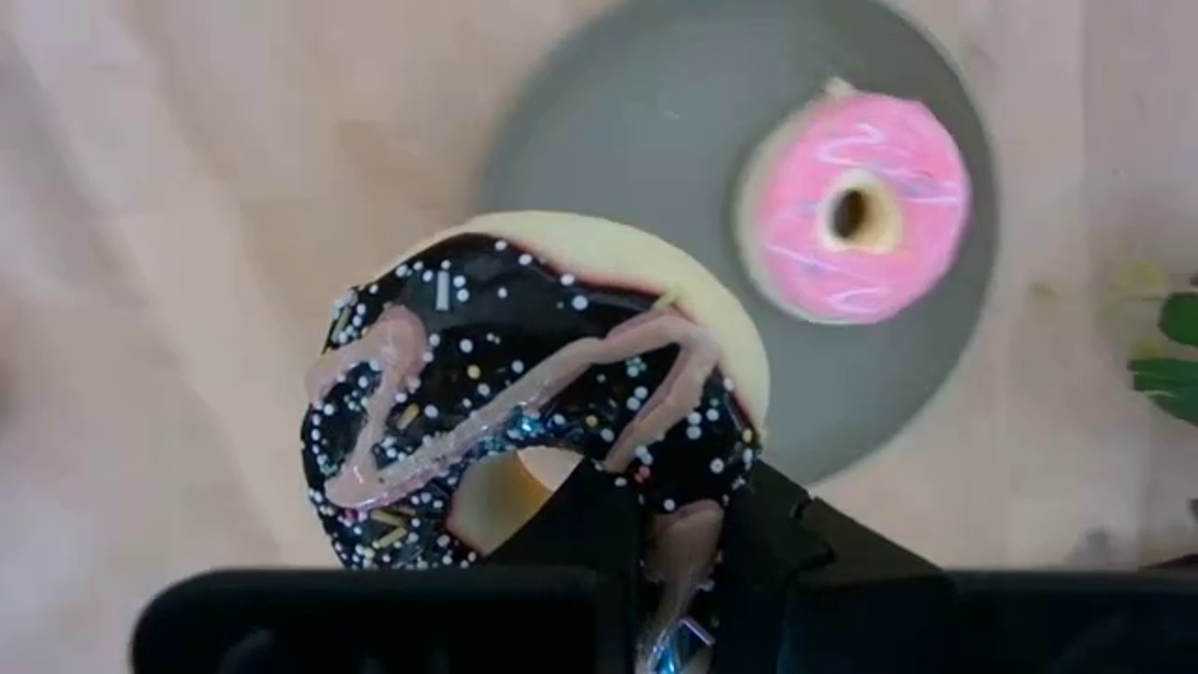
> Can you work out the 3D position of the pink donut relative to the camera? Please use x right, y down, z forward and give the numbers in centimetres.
9.3, -5.2, 22.1
